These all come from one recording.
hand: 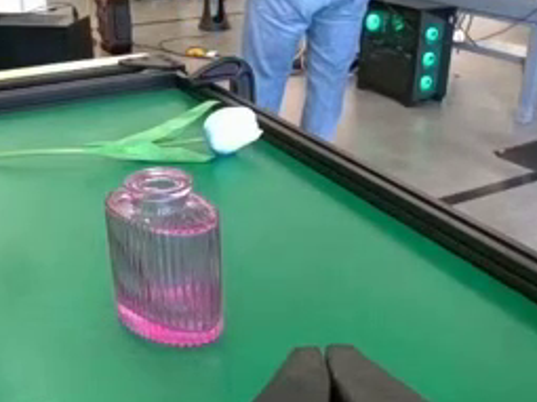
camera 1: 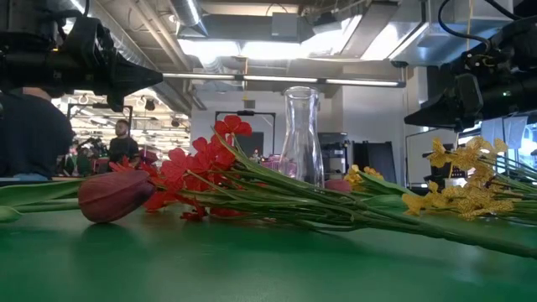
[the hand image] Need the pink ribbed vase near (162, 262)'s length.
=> 3.7 in
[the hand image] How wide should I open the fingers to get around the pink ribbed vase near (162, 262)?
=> 2.3 in
